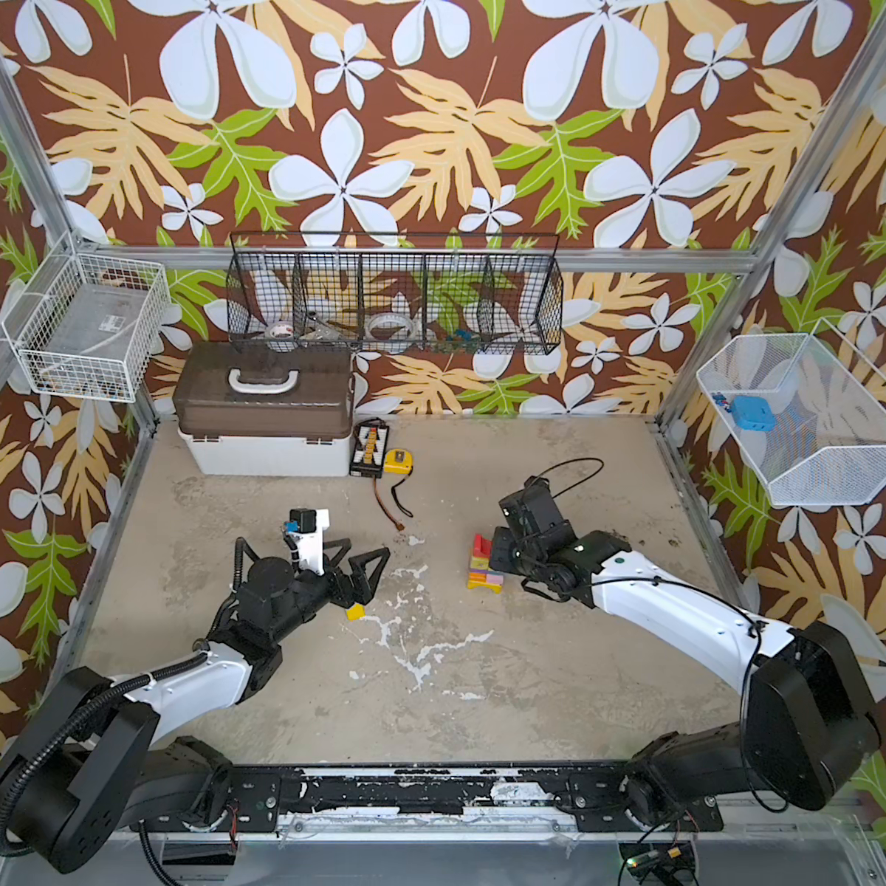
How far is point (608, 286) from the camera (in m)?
1.013
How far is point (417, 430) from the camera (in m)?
1.219
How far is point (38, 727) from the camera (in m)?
0.445
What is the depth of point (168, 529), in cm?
105.6
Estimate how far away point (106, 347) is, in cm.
84.3
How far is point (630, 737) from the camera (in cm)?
82.0
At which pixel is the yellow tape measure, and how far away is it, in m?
(398, 460), 1.127 m
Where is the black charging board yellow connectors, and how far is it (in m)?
(371, 436), 1.173 m
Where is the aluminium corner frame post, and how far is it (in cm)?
(794, 217), 87.5 cm
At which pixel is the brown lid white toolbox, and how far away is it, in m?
(252, 410), 0.973 m
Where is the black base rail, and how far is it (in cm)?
(385, 799), 76.4 cm
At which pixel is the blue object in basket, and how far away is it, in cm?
(751, 412), 87.1 cm
